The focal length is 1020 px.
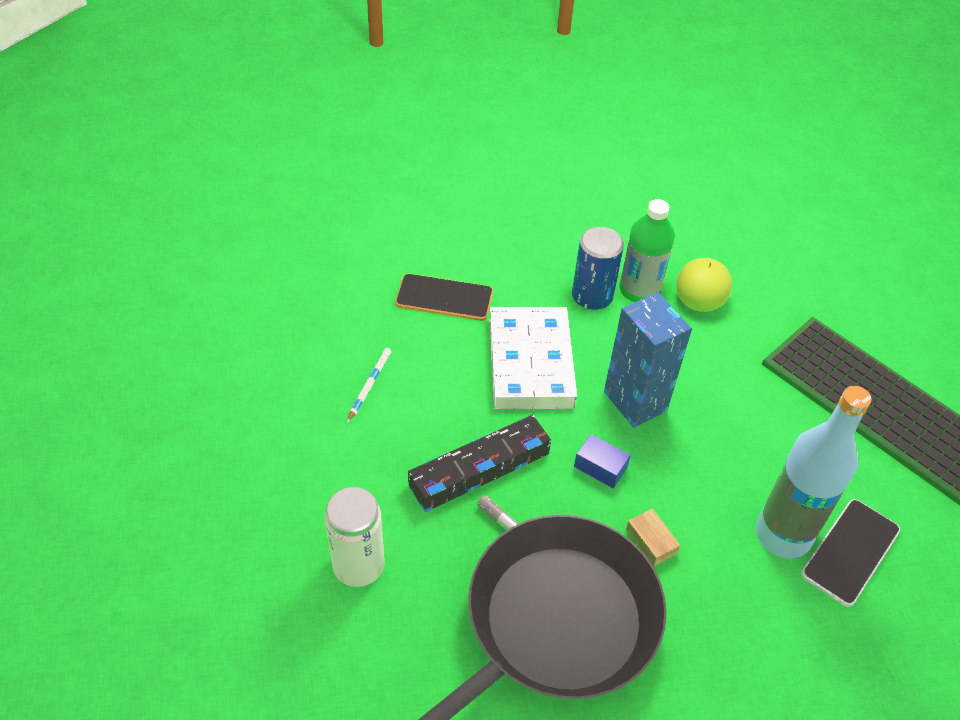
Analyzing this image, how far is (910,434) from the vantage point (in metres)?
1.443

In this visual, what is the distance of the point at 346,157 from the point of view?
5.909 ft

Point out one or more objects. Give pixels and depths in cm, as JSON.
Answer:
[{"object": "phone", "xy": [444, 297], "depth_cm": 158.8}, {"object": "block", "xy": [653, 537], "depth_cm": 131.8}]

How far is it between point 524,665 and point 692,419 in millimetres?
449

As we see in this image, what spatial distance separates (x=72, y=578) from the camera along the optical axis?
4.193 ft

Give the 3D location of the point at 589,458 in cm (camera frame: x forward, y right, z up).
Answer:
(137.9, 14.8, -13.3)

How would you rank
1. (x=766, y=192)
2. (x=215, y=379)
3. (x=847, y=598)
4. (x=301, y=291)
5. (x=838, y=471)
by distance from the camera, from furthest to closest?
(x=766, y=192) → (x=301, y=291) → (x=215, y=379) → (x=847, y=598) → (x=838, y=471)

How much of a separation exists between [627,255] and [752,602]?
55.3cm

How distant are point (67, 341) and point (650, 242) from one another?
878mm

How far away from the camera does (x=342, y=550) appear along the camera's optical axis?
1.209m

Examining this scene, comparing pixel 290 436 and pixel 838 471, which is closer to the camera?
pixel 838 471

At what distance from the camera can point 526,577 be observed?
1.297m

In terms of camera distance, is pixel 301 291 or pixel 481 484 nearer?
pixel 481 484

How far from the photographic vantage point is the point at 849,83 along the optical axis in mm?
1992

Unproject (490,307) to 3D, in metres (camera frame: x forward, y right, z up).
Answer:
(1.550, 0.016, 0.080)

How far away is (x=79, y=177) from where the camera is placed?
1.744 metres

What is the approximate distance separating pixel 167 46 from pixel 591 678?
145.9cm

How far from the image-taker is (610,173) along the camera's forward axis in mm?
1799
